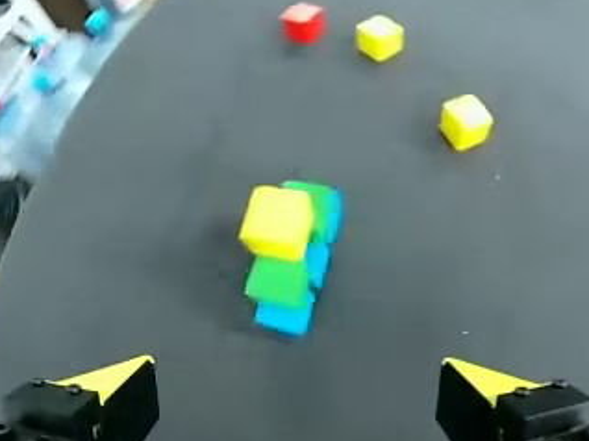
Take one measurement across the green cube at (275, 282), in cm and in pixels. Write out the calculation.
Physical span ≈ 3.5 cm
Edge pixels: (249, 279), (308, 286)
Span in the image = √((308 − 249)² + (286 − 279)²) = 59 px
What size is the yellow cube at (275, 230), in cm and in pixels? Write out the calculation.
Physical span ≈ 3.8 cm
Edge pixels: (270, 255), (284, 188)
Span in the image = √((284 − 270)² + (255 − 188)²) = 68 px
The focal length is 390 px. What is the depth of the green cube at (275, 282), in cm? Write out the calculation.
Depth = focal length × physical span / span in the image = 390 × 3.5 / 59 = 23.1 cm
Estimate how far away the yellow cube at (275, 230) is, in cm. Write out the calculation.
Depth = focal length × physical span / span in the image = 390 × 3.8 / 68 = 21.8 cm
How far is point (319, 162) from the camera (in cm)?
32.3
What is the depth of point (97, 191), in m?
0.354
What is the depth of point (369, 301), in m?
0.272
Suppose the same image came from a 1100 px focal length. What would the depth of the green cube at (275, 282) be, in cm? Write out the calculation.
Depth = focal length × physical span / span in the image = 1100 × 3.5 / 59 = 65.3 cm
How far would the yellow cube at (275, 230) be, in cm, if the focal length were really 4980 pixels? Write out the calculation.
Depth = focal length × physical span / span in the image = 4980 × 3.8 / 68 = 278.3 cm
